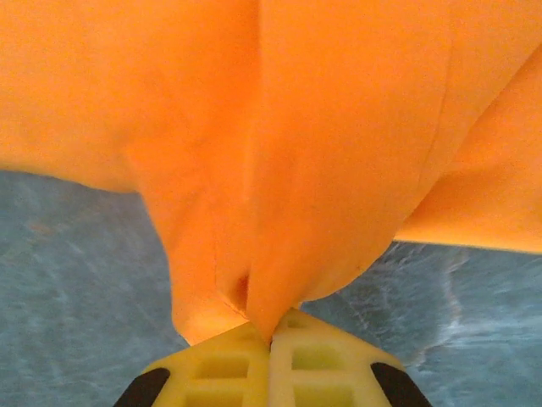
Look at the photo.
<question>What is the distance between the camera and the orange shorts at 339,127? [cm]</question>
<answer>It's about 9.3 centimeters away.</answer>
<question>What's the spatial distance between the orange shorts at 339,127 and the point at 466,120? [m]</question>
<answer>0.036 meters</answer>
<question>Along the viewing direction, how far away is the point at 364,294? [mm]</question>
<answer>Estimated at 110 millimeters.</answer>
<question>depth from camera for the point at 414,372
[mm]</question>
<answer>Roughly 107 millimeters from the viewpoint.</answer>
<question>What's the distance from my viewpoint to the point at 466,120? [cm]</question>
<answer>9.3 centimeters.</answer>
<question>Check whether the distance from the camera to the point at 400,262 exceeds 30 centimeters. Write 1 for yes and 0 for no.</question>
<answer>0</answer>
